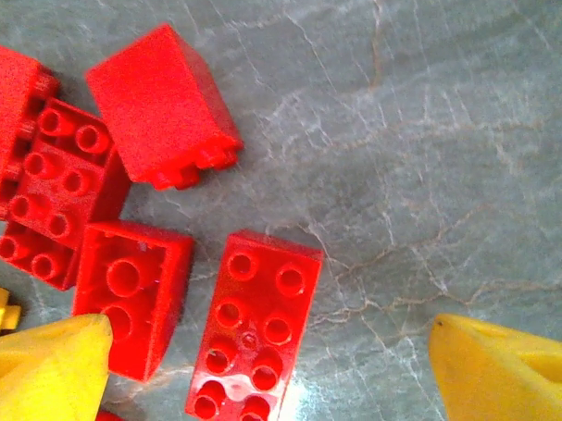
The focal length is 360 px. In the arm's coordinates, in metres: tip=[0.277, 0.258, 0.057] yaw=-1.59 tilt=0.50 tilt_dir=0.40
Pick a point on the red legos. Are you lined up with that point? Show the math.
Red legos: pixel (252, 328)
Going straight down, the gripper lands at: (284, 308)
Error right in the image ≈ -0.010 m
Error up in the image ≈ -0.007 m
Image right, in the arm's axes = (cos(yaw), sin(yaw)) = (cos(-1.59), sin(-1.59)) = (-0.019, -1.000)
Image up, in the arm's axes = (-sin(yaw), cos(yaw)) = (1.000, -0.019)
Move = error right × image right + error up × image up = -0.010 × (-0.019, -1.000) + (-0.007) × (1.000, -0.019) = (-0.007, 0.010) m
Target = tip + move = (0.277, 0.258) + (-0.007, 0.010) = (0.270, 0.268) m
Length of the move = √((-0.007)² + 0.010²) = 0.012 m
Lined up (within 0.02 m)? 0.012 < 0.02, so yes
